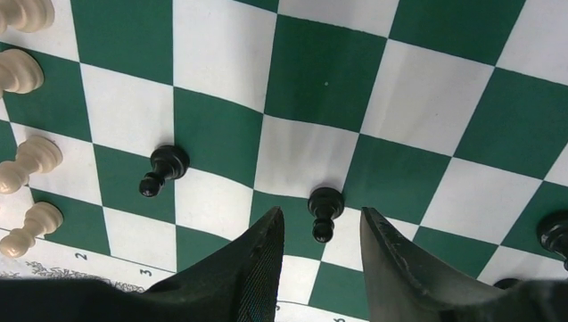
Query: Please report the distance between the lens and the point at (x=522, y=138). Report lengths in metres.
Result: About 0.132 metres.
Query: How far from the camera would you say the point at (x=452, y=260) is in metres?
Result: About 0.170 metres.
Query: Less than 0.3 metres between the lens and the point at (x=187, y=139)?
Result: Yes.
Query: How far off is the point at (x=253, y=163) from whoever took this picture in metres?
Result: About 0.163 metres.
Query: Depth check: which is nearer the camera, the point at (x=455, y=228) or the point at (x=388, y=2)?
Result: The point at (x=388, y=2).
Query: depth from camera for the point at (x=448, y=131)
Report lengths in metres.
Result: About 0.137 metres.
